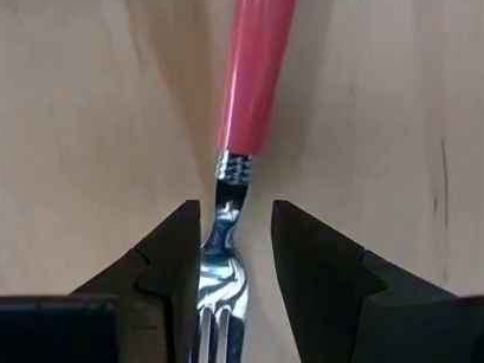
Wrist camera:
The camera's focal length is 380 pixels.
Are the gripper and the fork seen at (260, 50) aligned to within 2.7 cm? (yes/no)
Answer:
No.
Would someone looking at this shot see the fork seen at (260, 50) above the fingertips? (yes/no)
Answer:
Yes.
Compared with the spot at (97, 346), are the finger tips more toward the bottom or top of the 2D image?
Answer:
Top.
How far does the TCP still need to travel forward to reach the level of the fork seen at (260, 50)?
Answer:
Around 0.9 cm.
